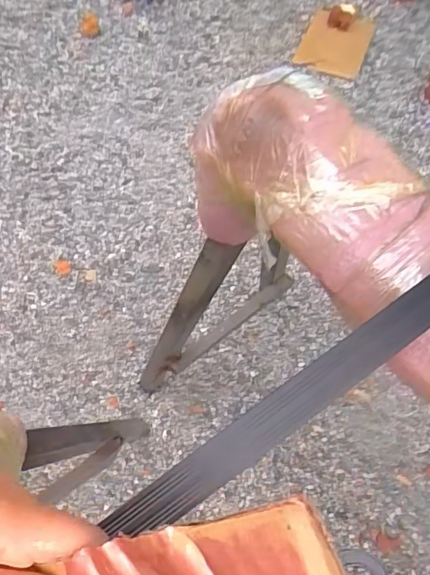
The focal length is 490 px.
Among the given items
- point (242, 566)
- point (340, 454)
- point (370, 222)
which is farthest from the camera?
point (340, 454)

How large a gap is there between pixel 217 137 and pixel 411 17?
124.5cm

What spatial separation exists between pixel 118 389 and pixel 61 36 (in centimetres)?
83.5

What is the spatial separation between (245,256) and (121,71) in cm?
52.9

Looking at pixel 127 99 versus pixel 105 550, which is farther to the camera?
pixel 127 99

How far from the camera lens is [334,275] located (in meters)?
0.373

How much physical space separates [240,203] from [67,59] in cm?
96.4

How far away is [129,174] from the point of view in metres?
1.123

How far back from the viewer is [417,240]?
0.362 metres

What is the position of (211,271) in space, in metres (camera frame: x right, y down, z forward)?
(-0.008, -0.011, 0.573)

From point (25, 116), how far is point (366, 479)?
103.0cm

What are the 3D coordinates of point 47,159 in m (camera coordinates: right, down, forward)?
(-0.367, -0.260, 1.104)

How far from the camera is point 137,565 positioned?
6.16 inches

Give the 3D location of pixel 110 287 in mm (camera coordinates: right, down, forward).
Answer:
(-218, 9, 1008)

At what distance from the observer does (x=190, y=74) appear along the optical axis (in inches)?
50.21

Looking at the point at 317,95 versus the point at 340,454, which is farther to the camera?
the point at 340,454

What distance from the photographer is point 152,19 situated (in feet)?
4.355

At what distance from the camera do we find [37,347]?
0.938m

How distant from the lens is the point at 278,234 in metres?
0.392

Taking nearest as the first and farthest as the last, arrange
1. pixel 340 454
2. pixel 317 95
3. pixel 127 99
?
pixel 317 95
pixel 340 454
pixel 127 99

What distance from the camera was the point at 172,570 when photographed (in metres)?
0.152

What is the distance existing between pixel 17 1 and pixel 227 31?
0.496 m

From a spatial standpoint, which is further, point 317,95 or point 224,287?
point 224,287
